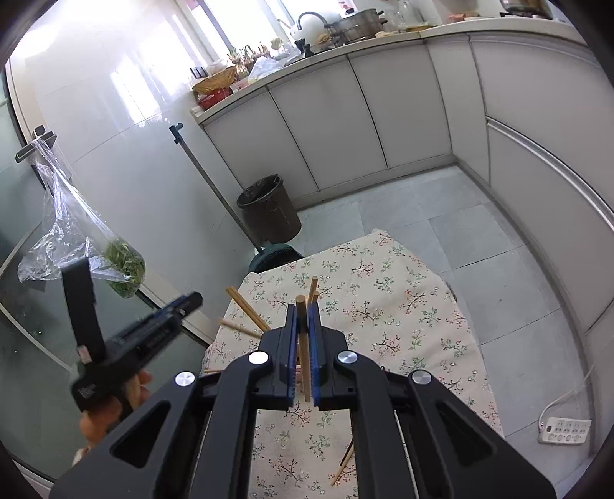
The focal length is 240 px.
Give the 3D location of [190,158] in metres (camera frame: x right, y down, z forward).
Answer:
(-0.402, -0.344, 0.734)

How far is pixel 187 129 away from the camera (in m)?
0.928

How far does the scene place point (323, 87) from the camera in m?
0.890

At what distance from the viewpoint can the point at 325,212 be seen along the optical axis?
4.242ft

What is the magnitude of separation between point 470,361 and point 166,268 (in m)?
0.847

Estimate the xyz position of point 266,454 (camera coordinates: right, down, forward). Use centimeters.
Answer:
(-7.0, 38.4, 32.8)

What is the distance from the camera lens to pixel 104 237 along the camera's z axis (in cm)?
31.3

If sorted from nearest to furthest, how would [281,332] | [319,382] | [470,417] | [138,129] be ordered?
[470,417]
[319,382]
[281,332]
[138,129]

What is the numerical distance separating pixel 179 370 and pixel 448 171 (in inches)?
58.64

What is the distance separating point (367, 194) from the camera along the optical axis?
1241 mm

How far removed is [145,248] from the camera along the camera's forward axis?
2.038 feet

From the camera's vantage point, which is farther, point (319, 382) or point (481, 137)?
point (481, 137)

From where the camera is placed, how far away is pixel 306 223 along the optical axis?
50.93 inches

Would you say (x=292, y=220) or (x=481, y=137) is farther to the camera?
(x=292, y=220)

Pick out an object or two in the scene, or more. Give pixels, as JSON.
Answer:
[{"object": "single chopstick", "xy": [304, 346]}]

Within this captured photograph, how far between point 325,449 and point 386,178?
125.7 cm

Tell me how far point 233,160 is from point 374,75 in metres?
0.853

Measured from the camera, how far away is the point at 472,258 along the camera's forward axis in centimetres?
70.0
